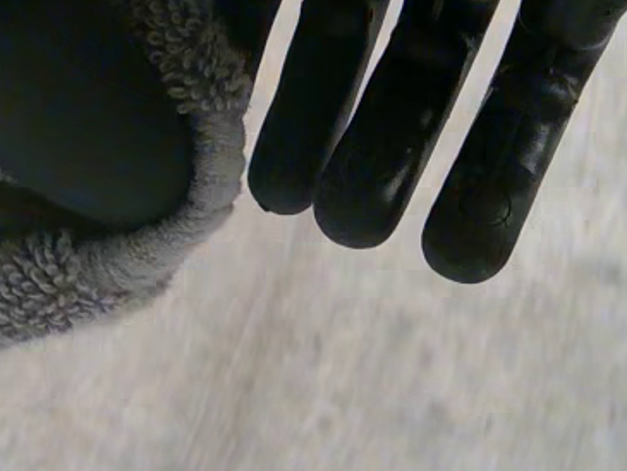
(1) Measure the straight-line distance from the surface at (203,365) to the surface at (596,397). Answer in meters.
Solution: Straight line: 0.36 m.
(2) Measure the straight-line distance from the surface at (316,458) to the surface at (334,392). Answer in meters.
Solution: Straight line: 0.06 m.
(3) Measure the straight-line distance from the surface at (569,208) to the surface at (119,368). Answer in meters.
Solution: Straight line: 0.47 m.
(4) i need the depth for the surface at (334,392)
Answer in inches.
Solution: It's roughly 25 in from the lens.
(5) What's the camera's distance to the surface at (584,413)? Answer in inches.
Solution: The surface at (584,413) sits about 23 in away.
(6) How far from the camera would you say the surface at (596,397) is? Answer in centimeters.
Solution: Estimated at 59 cm.
